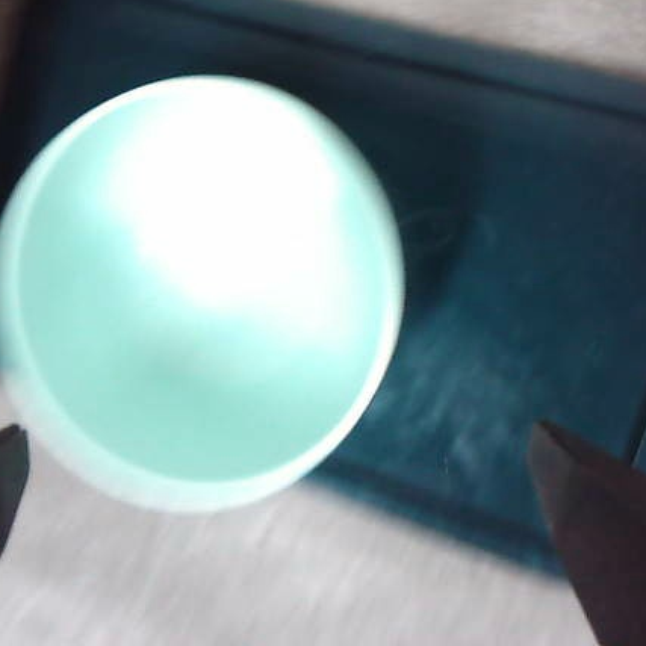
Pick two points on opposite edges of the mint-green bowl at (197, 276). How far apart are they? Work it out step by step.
Physical size ≈ 12.3 cm
Edge pixels: (109, 102), (284, 484)
Size in pixels = sqrt((284 - 109)^2 + (484 - 102)^2) = 420 px
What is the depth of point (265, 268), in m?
0.240
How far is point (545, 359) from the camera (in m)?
0.230
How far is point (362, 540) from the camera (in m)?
0.250
